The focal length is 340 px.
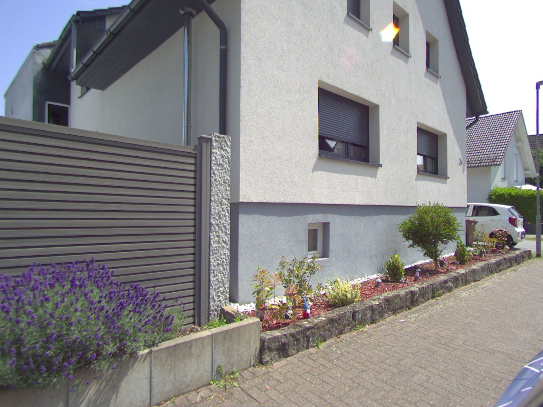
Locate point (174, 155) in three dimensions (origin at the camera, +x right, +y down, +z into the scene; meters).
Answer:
(-0.93, -0.44, 3.20)

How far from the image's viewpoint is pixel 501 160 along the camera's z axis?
2165 cm

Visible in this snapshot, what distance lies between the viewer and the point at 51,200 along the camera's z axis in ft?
8.33

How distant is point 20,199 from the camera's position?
2394 millimetres

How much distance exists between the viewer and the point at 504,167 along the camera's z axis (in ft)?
79.8

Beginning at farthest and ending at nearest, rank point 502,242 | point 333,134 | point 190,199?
point 502,242 → point 333,134 → point 190,199

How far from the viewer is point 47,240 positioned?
8.18 ft

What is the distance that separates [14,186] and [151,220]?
1031 mm

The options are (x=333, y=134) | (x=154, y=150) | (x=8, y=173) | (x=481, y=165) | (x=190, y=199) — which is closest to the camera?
(x=8, y=173)

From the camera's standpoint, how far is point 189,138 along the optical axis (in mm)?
5442

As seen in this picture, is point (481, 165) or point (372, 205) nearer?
point (372, 205)

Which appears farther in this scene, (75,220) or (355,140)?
(355,140)

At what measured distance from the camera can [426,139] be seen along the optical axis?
30.0 ft

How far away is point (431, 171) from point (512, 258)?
2.82 metres

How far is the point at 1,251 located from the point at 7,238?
0.09 metres

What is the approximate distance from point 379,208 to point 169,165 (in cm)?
500

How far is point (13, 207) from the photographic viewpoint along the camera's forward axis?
2370 mm

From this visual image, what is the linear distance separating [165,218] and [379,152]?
516cm

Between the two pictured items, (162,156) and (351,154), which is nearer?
(162,156)

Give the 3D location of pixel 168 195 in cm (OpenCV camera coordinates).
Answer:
(-98, -8, 317)

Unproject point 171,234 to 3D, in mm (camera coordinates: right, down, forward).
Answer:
(-942, 279, 3175)

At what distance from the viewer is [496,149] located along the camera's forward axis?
74.9 ft

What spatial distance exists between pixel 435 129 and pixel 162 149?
8.34m
